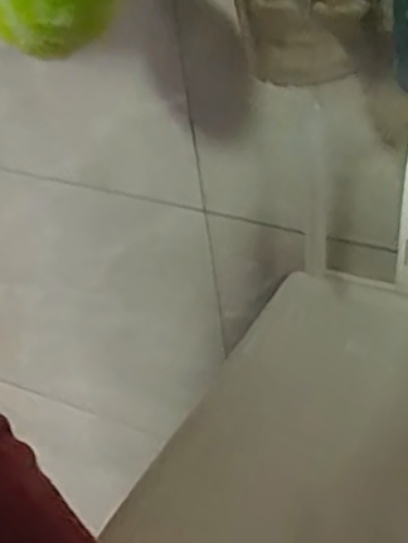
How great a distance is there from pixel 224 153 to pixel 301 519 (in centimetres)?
36.7

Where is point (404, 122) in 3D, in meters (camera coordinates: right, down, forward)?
(0.120, -0.088, 0.485)

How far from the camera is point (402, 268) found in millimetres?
452

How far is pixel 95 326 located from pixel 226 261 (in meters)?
0.21

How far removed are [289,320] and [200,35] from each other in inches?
9.76

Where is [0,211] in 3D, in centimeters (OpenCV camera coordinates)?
(-19.0, -5.7, 77.8)

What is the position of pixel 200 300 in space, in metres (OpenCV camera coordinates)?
(-0.003, 0.025, 0.707)

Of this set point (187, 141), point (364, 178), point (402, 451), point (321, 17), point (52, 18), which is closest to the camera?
point (321, 17)

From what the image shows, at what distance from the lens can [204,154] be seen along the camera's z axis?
605mm

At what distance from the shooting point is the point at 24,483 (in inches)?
14.09

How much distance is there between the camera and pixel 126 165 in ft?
2.13

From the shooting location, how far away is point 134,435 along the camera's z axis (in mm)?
890

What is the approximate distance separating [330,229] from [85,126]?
210mm

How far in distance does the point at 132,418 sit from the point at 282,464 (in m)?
0.19

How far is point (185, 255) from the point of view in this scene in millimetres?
682

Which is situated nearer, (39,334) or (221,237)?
(221,237)

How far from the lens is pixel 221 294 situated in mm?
690

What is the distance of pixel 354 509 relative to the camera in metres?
0.74

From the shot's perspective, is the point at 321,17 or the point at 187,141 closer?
the point at 321,17

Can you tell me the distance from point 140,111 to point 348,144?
16.6 centimetres

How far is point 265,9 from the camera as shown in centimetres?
39.9

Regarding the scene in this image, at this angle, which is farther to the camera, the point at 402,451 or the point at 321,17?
the point at 402,451

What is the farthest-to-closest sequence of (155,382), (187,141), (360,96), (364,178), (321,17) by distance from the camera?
(155,382), (187,141), (364,178), (360,96), (321,17)
